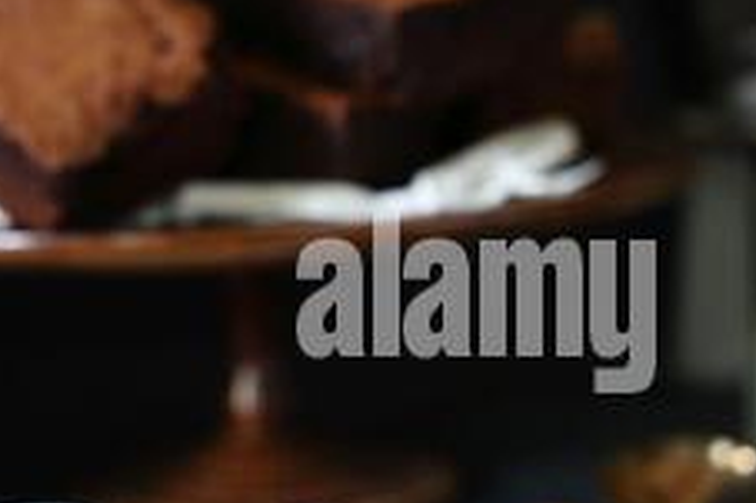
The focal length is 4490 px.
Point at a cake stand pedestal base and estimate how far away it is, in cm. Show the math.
Location: (271, 454)
Endpoints: (81, 491), (454, 471)
Size in pixels = sqrt((454 - 81)^2 + (491 - 471)^2) = 374 px
Physical size: about 11.0 cm
Depth = focal length * physical size / size in pixels = 4490 * 11.0 / 374 = 132.1 cm
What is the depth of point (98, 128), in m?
1.212
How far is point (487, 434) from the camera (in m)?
1.421
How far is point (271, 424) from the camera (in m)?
1.331
